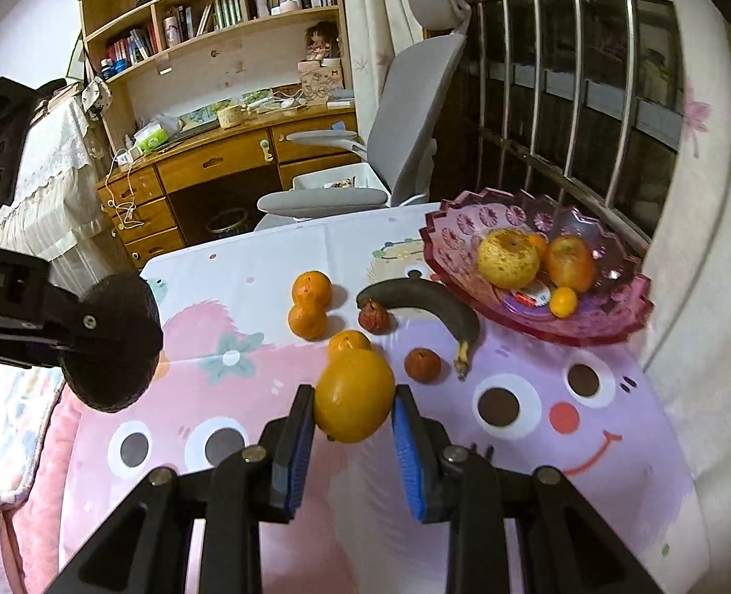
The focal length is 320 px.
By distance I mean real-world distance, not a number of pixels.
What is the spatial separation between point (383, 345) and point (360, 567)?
0.205m

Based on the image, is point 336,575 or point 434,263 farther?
point 434,263

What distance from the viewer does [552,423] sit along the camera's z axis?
226mm

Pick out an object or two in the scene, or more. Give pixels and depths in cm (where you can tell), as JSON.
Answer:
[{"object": "yellow-orange citrus fruit", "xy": [355, 395], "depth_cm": 10.5}, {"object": "cartoon tablecloth", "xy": [533, 462], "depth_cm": 20.4}, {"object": "blackened banana", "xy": [430, 304], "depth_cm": 32.4}, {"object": "grey office chair", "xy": [404, 136], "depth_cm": 62.2}, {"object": "pink glass bowl", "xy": [605, 317]}, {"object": "avocado", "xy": [116, 388], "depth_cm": 10.0}]

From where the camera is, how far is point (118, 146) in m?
1.065

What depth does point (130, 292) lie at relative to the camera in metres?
0.122

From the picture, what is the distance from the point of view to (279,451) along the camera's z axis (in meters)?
0.077

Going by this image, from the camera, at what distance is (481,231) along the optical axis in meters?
0.388

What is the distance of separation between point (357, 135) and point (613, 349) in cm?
96.8

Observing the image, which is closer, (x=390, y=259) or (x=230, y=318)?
(x=230, y=318)

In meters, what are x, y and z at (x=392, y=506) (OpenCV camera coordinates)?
(0.021, 0.154, 0.196)

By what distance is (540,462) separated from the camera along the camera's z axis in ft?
0.668

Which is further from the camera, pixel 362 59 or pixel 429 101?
pixel 362 59

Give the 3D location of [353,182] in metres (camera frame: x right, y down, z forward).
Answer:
(-0.035, -0.360, 0.944)

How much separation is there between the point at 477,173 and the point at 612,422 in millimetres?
779

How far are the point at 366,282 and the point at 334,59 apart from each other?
136.2cm

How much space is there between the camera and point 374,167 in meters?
0.893

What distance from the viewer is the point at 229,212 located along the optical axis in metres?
1.540
